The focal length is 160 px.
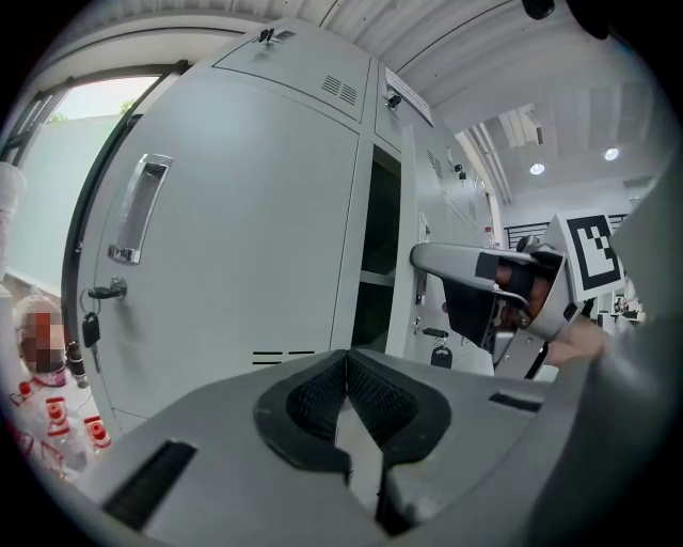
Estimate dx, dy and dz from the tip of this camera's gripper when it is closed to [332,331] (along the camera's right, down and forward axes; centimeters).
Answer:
(-2.0, 1.6, 7.2)

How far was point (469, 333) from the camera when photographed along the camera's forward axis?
144 millimetres

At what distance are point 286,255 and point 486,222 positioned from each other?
3.307ft

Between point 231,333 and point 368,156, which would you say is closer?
point 231,333

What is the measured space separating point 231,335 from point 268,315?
1.59 inches

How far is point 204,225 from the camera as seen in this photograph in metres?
0.116

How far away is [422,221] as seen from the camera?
173 millimetres

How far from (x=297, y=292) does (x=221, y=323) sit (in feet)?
0.258

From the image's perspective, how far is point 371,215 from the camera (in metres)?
0.220

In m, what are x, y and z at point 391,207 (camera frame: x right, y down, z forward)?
(0.079, -0.105, 0.245)

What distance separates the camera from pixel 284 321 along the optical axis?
0.154 meters

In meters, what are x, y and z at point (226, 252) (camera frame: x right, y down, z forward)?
(-0.105, -0.018, 0.127)

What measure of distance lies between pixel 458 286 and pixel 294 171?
216 millimetres

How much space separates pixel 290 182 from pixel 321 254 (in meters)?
0.088

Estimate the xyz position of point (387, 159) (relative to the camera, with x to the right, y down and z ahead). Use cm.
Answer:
(8.4, -20.8, 25.7)

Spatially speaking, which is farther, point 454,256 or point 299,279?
point 299,279

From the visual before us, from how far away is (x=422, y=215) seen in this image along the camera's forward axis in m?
0.176

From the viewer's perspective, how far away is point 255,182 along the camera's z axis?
0.458 feet

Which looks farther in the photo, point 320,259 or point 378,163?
point 378,163

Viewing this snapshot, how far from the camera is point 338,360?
9.4 centimetres

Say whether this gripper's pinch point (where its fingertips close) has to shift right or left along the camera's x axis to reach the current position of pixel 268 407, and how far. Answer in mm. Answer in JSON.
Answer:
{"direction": "left", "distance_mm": 35}

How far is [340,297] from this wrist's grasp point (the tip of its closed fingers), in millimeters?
83

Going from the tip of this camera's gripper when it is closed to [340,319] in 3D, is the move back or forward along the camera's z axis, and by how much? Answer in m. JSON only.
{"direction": "forward", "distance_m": 0.078}

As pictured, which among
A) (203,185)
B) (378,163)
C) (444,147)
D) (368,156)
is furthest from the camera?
(444,147)

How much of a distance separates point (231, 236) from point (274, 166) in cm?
9.0

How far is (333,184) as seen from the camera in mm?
187

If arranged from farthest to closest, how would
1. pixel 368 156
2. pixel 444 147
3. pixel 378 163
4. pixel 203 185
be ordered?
pixel 444 147
pixel 378 163
pixel 368 156
pixel 203 185
